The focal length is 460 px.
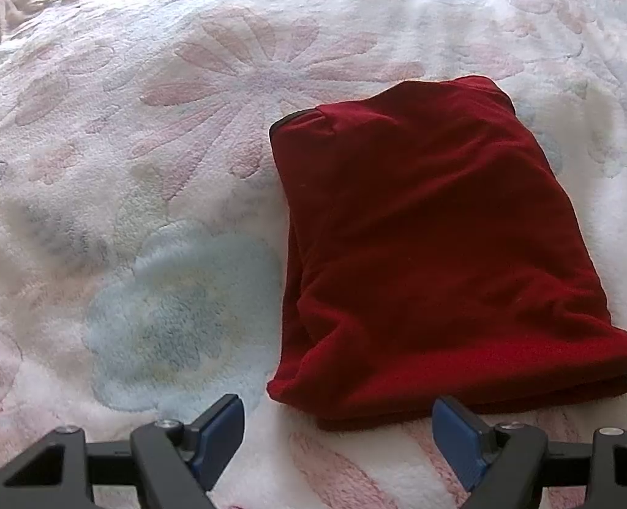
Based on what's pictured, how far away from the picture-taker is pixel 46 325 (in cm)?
36.5

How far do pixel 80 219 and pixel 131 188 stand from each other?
66 millimetres

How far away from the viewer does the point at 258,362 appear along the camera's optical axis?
32.2 centimetres

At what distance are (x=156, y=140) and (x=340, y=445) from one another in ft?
1.369

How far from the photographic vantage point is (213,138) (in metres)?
0.513

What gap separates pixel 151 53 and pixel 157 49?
0.042 feet

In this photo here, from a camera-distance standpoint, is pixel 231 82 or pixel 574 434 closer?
pixel 574 434

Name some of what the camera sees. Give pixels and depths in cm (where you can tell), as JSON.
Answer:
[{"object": "dark red garment", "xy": [436, 261]}, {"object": "floral bedspread", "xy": [84, 200], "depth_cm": 46.5}]

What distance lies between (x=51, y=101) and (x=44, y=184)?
0.717 ft

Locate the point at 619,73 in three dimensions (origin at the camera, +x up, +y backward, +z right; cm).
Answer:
(31.8, -59.7, 50.1)

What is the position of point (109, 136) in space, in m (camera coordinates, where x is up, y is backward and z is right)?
(0.157, -0.539, -0.263)

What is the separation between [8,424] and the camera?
291 mm

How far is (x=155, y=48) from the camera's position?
0.672 meters

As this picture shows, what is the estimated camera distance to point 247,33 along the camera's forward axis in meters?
0.668

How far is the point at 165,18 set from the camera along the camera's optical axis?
76.1cm

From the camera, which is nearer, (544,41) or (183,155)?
(183,155)

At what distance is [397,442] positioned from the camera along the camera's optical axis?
0.882 ft

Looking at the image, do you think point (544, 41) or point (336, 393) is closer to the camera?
point (336, 393)
